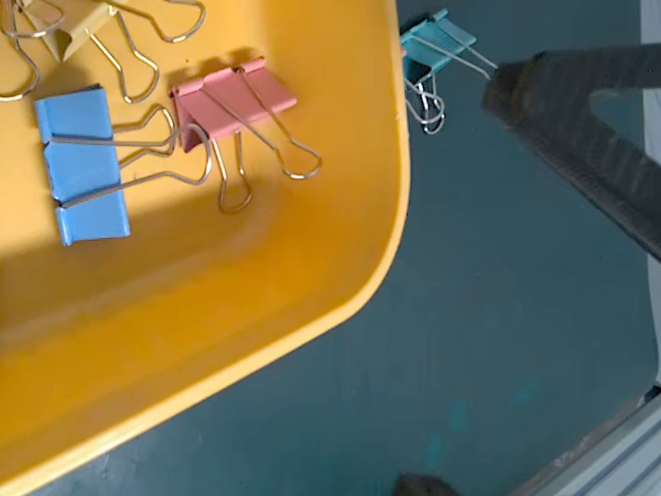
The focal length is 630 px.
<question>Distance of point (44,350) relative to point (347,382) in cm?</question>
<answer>approx. 18.1cm</answer>
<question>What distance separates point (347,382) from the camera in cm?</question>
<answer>approx. 35.1cm</answer>
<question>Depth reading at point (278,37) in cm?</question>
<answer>approx. 26.8cm</answer>
